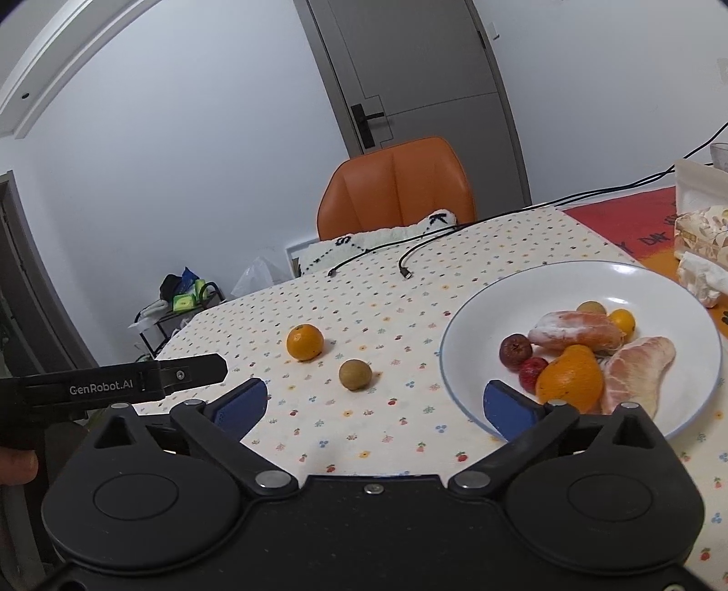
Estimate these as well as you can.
Operator: The spot at pixel (152, 246) — depth? Reply in plain English.
Robot: 1.83 m from the camera.
Operator: Give me the range from the camera to the spot at pixel (159, 193). Reply in plain English.
Robot: I'd estimate 1.68 m.
Operator: Compare the depth of the spot at pixel (581, 144) and the spot at pixel (229, 327); which is closer to the camera? Reply in plain English.
Robot: It's the spot at pixel (229, 327).
